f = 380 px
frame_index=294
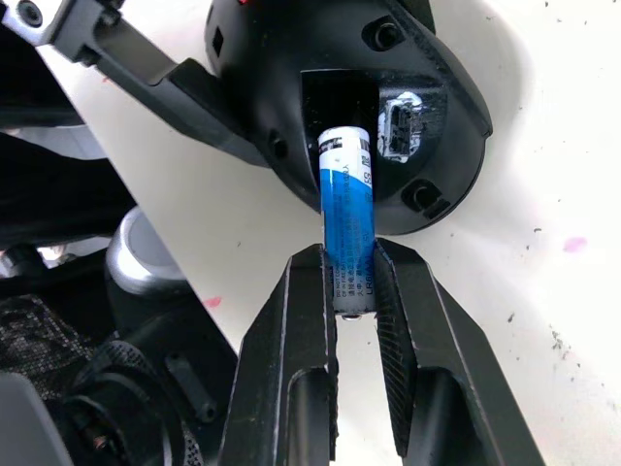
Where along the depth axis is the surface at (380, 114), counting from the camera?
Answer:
3.8 inches.
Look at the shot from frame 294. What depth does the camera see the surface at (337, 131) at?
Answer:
3.9 inches.
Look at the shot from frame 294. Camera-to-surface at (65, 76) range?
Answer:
7.5 inches.
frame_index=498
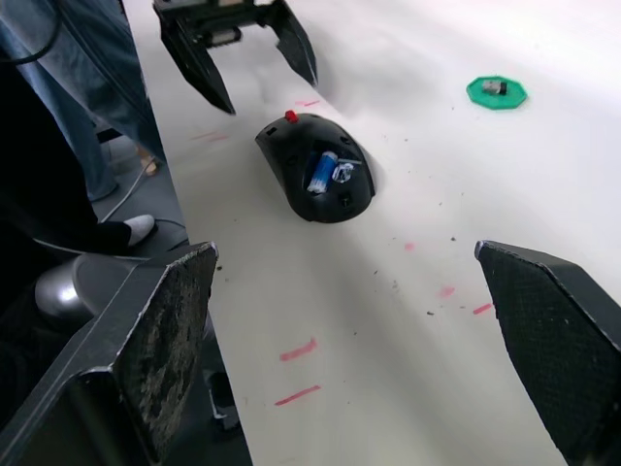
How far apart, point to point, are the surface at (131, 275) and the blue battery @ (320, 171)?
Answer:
7.1 inches.
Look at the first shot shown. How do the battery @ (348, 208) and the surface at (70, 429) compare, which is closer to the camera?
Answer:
The battery @ (348, 208).
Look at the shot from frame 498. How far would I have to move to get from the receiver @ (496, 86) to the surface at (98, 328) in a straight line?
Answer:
13.6 inches.
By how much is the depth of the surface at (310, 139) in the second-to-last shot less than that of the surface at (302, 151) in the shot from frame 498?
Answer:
6.0 inches.
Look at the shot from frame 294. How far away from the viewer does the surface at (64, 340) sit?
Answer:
20.3 inches.
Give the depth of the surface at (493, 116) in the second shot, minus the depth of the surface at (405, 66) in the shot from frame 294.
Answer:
8.4 inches.
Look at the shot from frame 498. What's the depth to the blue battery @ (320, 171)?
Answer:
9.5 inches.
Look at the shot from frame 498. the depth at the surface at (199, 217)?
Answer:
10.2 inches.
